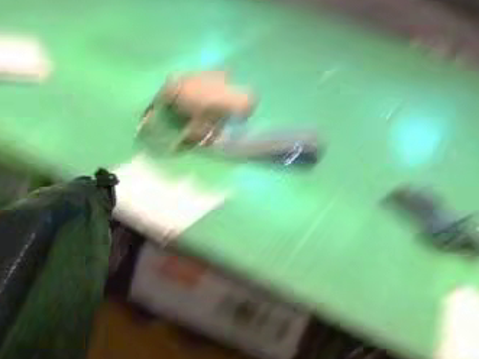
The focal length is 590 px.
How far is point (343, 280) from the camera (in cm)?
25.3
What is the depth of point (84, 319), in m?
0.09
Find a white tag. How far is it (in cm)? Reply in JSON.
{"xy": [175, 285], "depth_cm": 26.1}
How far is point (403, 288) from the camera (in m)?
0.26
